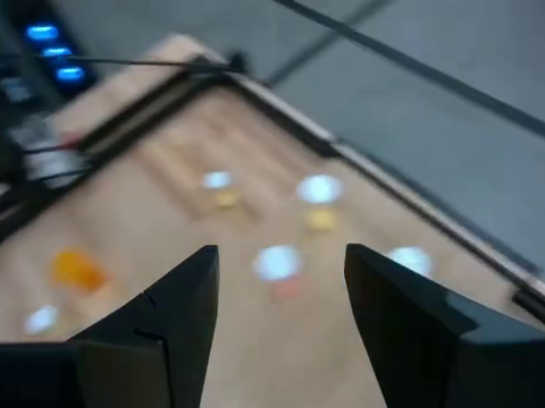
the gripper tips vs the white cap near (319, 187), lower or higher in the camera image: lower
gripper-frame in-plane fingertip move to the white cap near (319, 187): right: 4.1 cm, down: 4.0 cm
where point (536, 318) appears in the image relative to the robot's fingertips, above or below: below
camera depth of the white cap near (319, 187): 30.1 cm
